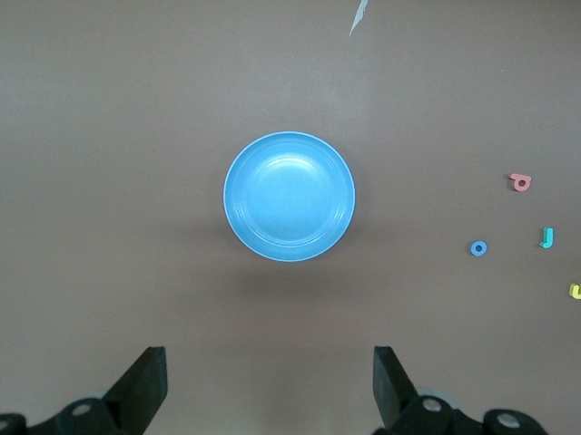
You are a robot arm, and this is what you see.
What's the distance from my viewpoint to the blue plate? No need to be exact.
Depth: 54 cm.
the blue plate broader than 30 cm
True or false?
false
